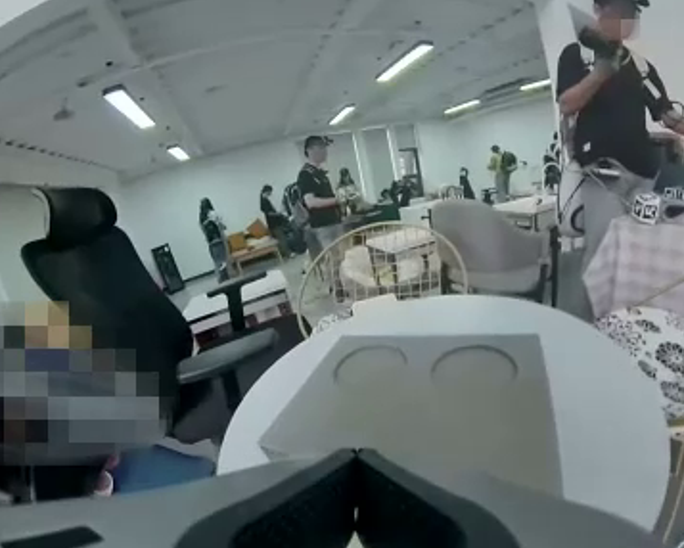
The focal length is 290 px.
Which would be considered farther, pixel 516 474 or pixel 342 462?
pixel 516 474

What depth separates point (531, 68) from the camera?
12.966 ft

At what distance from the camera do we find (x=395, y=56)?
3.458 meters

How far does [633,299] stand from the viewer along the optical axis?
734 mm

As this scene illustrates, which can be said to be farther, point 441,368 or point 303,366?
point 303,366

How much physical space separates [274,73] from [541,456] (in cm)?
441.9

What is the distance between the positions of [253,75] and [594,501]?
4.415m

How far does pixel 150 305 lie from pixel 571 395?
1.050 m

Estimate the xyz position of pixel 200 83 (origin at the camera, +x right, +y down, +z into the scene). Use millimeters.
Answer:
(-1718, -2333, 3105)

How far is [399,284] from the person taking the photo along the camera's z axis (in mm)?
1819

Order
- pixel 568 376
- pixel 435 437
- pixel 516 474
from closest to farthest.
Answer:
pixel 516 474
pixel 435 437
pixel 568 376

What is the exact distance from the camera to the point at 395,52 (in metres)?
3.354

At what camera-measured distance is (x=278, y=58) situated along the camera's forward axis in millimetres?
3071

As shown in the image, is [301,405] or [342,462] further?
[301,405]

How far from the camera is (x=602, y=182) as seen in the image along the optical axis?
87.0cm

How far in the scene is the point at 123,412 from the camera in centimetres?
12.5

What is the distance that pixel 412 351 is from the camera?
30.4 centimetres

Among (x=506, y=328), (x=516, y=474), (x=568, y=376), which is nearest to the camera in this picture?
(x=516, y=474)

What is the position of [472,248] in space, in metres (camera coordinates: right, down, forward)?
(0.460, -0.100, 0.976)

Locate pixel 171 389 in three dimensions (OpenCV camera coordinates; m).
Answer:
(-0.499, 0.321, 0.738)

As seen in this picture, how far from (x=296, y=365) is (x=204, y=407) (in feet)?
1.519

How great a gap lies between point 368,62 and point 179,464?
4.579 metres

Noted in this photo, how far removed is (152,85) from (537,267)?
12.830 ft
